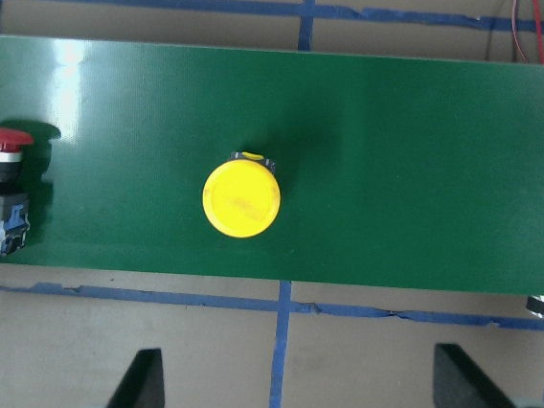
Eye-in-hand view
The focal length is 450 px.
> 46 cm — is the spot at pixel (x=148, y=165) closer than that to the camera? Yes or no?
yes
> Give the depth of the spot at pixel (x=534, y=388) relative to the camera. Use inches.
roughly 15.5 in
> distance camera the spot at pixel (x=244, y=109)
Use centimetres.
roughly 28.4 cm
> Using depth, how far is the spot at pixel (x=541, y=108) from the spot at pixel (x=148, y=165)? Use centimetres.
roughly 25.3 cm
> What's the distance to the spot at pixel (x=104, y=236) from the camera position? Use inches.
roughly 11.6 in
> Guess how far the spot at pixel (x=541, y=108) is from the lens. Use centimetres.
roughly 28.2 cm
